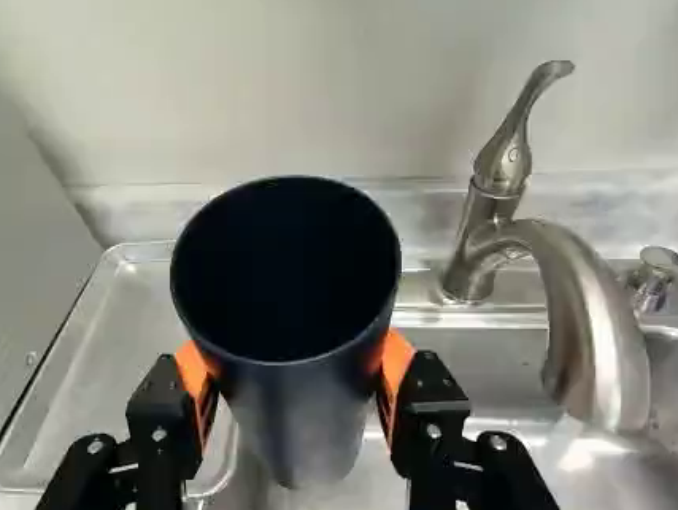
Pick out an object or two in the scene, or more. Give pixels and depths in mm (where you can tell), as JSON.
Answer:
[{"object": "upright cup", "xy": [304, 402]}, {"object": "faucet", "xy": [586, 321], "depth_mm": 221}, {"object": "tray", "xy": [113, 332], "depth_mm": 444}]

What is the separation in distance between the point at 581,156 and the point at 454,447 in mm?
466

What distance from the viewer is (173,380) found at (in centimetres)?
12.7

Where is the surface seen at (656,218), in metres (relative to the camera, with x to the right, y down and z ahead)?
(0.384, -0.044, 0.509)

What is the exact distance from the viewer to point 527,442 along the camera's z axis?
0.556m

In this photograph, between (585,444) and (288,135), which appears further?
(585,444)

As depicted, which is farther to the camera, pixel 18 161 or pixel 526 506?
pixel 18 161

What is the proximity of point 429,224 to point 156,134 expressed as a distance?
1.196ft

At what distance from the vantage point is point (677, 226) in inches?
20.35

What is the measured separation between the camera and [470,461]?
12.1 cm

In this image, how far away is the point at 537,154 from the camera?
1.574 feet

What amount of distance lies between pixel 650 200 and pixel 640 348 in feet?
1.194

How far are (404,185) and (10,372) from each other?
1.587 feet

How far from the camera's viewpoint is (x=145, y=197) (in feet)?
1.598

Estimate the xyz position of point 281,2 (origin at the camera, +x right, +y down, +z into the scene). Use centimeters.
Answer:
(-5.5, -23.6, 35.7)

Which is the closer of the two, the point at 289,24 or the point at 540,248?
the point at 540,248

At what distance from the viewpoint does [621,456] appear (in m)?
0.542

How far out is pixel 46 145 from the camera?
453mm
